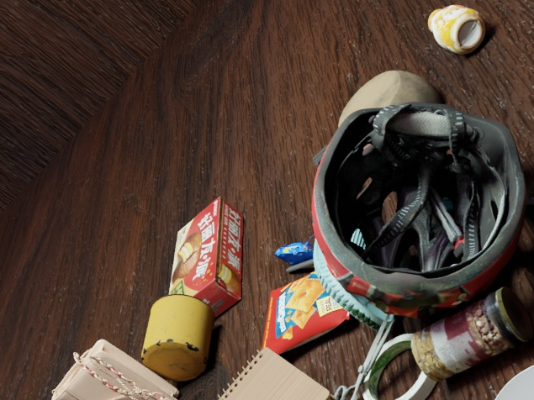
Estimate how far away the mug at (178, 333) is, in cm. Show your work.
Endpoints: (177, 294), (177, 382)
Physical size: about 13.2 cm
Apparent size = 382 - 294 = 88 px
Focal length: about 770 px
Distance from the camera = focal length * physical size / apparent size = 770 * 13.2 / 88 = 115.5 cm
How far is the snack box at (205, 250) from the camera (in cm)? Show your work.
Endpoints: (220, 197), (205, 303)
Physical size: about 18.0 cm
Apparent size = sqrt((220 - 205)^2 + (303 - 197)^2) = 107 px
Distance from the camera = focal length * physical size / apparent size = 770 * 18.0 / 107 = 129.5 cm
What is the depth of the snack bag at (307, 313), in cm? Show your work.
Endpoints: (263, 344), (342, 307)
Physical size: about 11.5 cm
Apparent size = sqrt((342 - 263)^2 + (344 - 307)^2) = 87 px
Distance from the camera = focal length * physical size / apparent size = 770 * 11.5 / 87 = 101.8 cm
